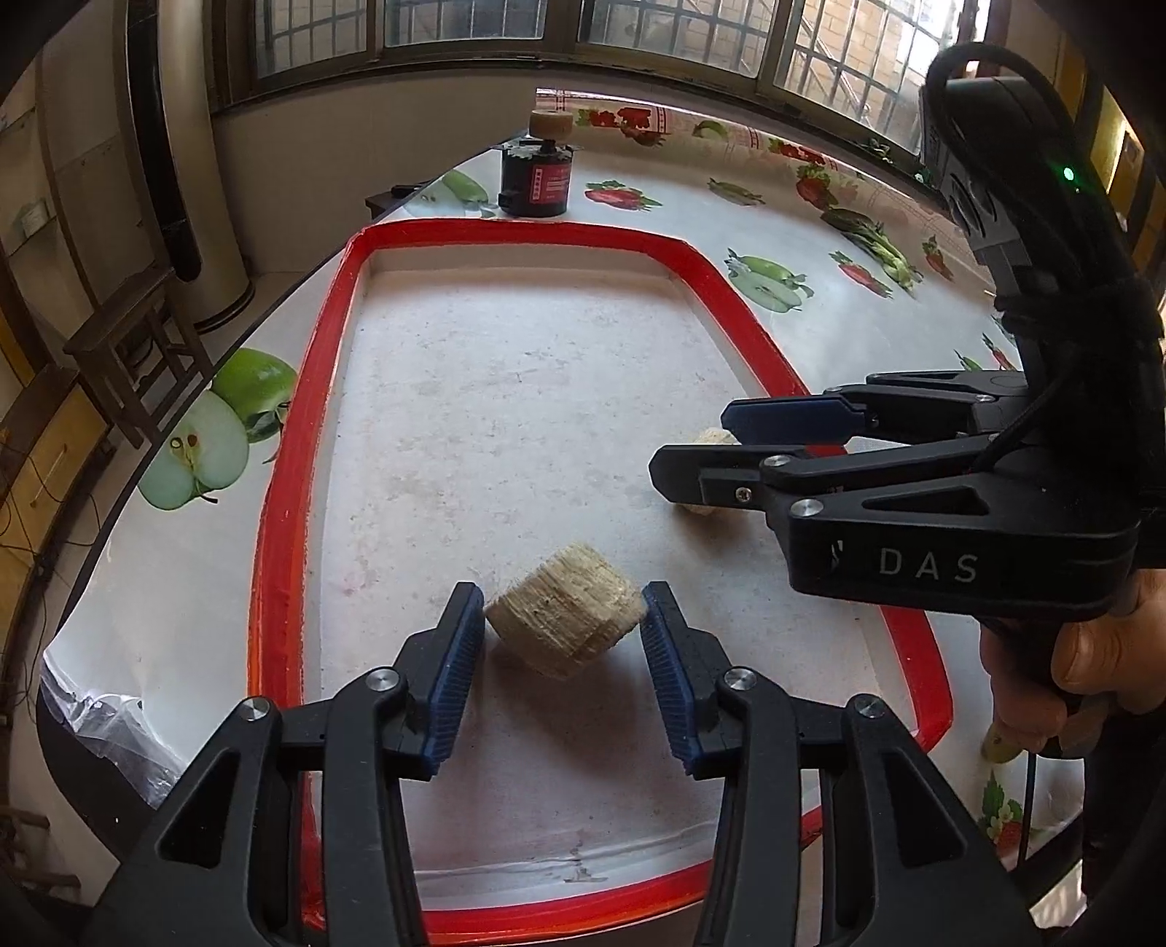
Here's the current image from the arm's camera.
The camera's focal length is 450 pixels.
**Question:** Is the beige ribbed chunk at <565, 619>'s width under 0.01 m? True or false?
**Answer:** false

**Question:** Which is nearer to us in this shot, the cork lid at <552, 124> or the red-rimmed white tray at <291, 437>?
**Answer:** the red-rimmed white tray

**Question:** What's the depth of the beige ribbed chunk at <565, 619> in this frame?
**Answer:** 0.099 m

